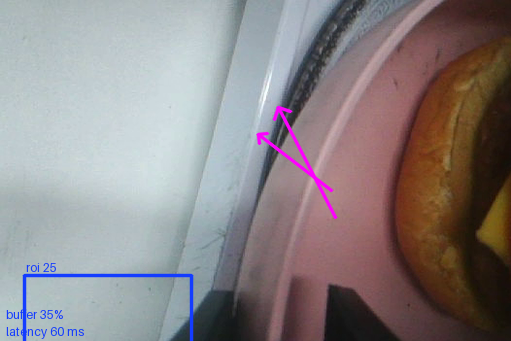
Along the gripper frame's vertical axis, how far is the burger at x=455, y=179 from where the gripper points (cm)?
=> Up by 1.9 centimeters.
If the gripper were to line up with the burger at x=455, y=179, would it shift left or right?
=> Right.
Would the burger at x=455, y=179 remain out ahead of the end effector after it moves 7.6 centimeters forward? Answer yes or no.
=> No.
